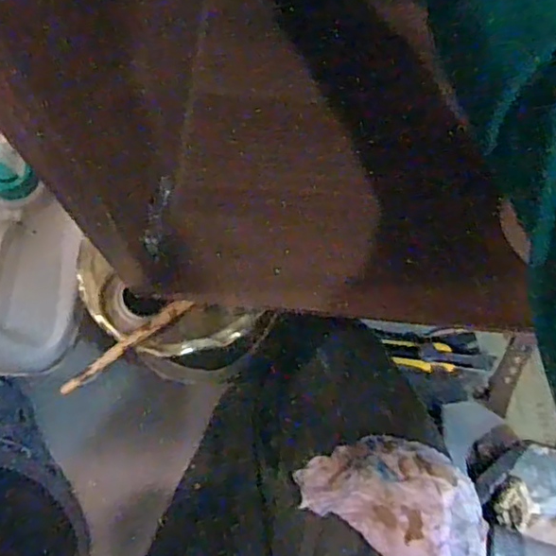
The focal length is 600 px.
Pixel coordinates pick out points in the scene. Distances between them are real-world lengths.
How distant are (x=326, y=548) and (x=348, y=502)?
0.178 ft

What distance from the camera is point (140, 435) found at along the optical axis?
0.635 meters

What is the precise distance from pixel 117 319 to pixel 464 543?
31.2cm

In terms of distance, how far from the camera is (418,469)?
49.1 cm

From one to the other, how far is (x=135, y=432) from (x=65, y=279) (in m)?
0.216

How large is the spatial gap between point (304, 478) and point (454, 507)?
11.7 centimetres

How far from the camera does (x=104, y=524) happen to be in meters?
0.607

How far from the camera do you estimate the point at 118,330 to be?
0.446m

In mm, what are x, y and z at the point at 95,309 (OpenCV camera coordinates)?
(-138, 22, 452)

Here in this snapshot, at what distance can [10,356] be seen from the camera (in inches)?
17.35

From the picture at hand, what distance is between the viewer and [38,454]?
58.9 cm

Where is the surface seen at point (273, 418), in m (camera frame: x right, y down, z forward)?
(-0.006, 0.120, 0.555)

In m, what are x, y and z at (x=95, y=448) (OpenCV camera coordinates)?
(-0.183, 0.164, 0.617)

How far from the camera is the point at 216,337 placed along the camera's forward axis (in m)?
0.446

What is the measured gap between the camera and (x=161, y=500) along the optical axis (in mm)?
625

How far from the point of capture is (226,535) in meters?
0.565

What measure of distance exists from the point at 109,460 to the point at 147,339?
235mm
